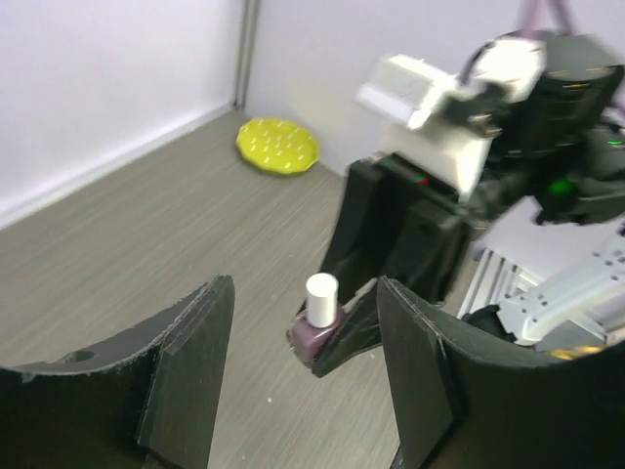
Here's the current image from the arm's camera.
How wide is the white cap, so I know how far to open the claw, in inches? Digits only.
0.7

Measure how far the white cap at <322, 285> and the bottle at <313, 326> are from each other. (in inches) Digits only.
1.3

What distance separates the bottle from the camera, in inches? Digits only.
8.9

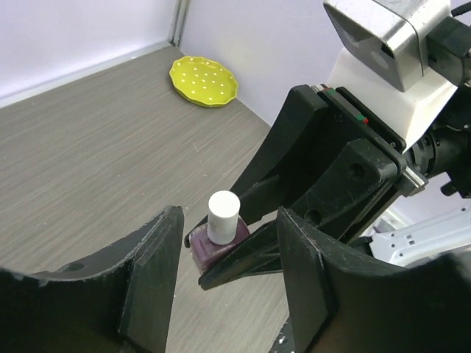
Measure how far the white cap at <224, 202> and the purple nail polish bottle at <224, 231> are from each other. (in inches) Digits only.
0.7

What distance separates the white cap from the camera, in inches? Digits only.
5.6

